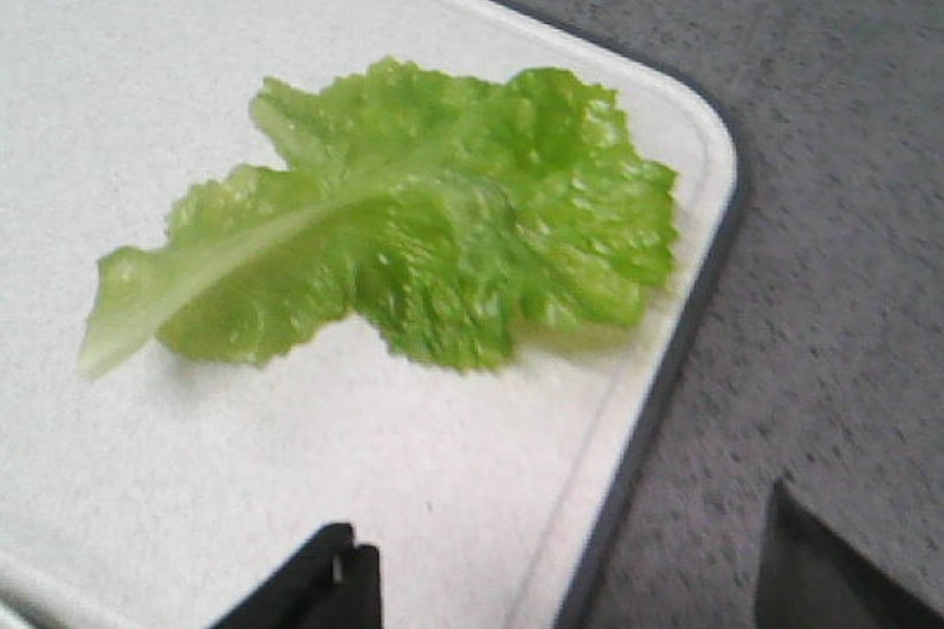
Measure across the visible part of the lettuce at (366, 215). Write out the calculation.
Real size ≈ 13.9 cm
Endpoints: (168, 216), (673, 214)
Apparent size = √((673 − 168)² + (216 − 214)²) = 505 px
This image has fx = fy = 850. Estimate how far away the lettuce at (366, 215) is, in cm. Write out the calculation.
Depth = focal length × real size / apparent size = 850 × 13.9 / 505 = 23.4 cm
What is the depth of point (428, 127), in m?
0.261
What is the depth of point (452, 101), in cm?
27.2
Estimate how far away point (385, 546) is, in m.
0.210
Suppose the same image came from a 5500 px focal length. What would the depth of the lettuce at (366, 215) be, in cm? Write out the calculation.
Depth = focal length × real size / apparent size = 5500 × 13.9 / 505 = 151.4 cm
